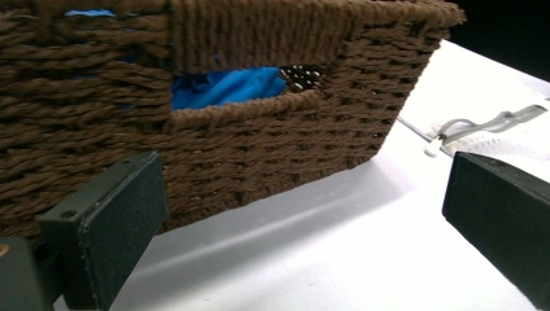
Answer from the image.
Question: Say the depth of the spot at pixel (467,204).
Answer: 3.3 inches

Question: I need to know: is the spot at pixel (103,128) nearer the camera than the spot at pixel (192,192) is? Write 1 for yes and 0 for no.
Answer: 1

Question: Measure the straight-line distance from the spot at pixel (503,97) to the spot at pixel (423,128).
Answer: 8.3 inches

